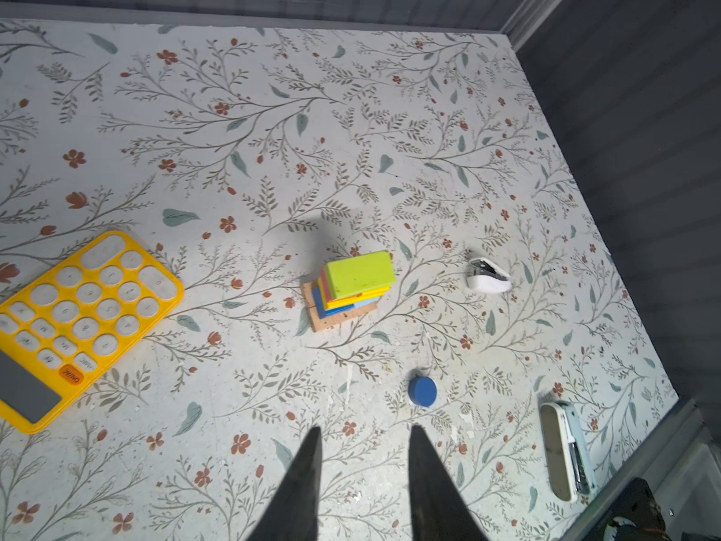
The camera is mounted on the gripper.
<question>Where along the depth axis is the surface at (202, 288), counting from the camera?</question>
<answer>11.8 inches, roughly.</answer>
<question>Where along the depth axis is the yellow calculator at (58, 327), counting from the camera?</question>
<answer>9.6 inches, roughly.</answer>
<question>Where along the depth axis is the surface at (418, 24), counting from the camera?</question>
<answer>21.1 inches, roughly.</answer>
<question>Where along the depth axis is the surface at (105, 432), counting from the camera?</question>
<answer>9.9 inches, roughly.</answer>
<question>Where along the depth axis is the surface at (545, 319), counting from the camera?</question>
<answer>17.8 inches, roughly.</answer>
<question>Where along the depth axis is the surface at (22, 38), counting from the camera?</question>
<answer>11.7 inches, roughly.</answer>
